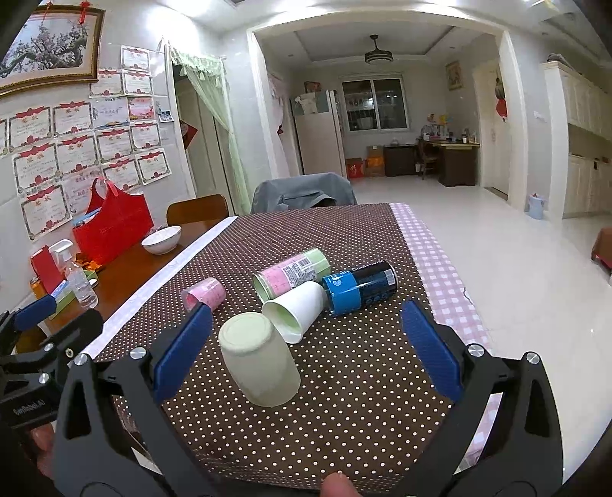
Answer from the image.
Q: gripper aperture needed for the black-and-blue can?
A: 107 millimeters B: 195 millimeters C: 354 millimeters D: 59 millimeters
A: D
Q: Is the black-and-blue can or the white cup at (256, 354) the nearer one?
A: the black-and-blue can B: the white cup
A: B
